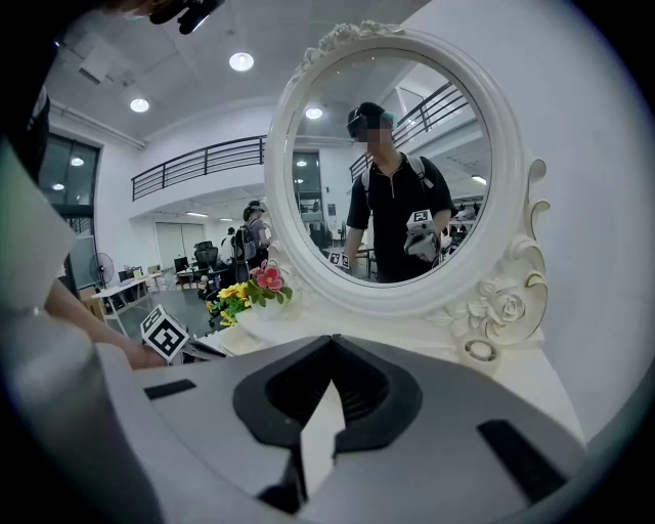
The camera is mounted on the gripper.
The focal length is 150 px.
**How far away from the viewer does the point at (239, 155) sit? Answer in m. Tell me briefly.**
Maybe 3.14 metres.

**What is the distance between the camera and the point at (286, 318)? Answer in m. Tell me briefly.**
Around 0.40 metres.

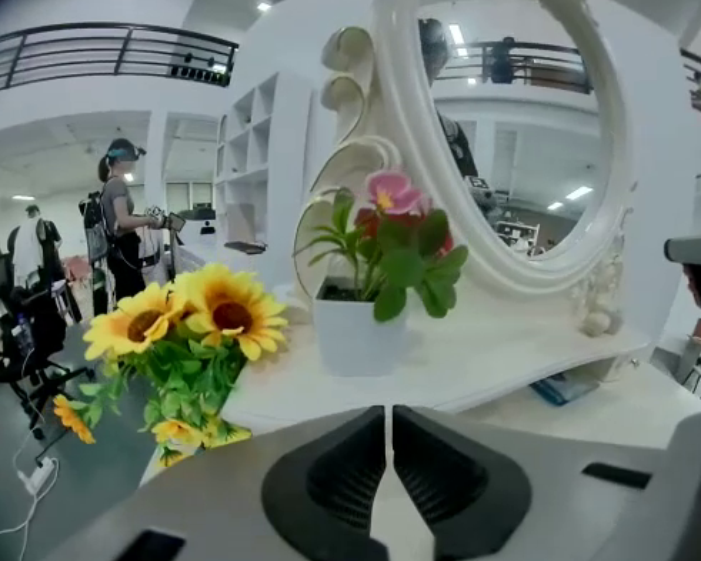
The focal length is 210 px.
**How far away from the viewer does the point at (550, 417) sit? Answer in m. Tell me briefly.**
Maybe 0.18 metres.

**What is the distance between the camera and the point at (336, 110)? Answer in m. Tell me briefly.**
Around 0.20 metres.

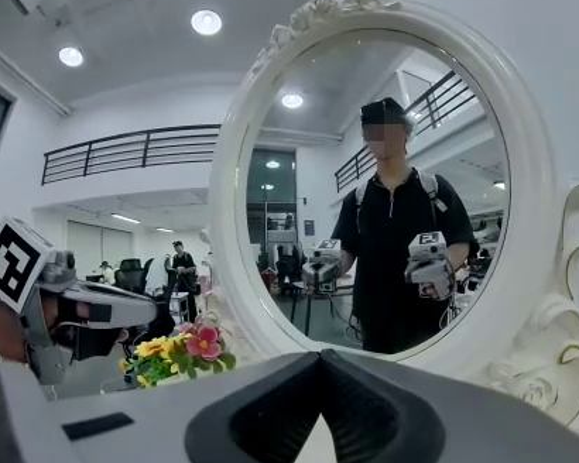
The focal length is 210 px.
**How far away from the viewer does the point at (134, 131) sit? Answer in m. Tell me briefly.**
Maybe 3.83 metres.

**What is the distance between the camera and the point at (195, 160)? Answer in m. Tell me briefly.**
Around 3.93 metres.

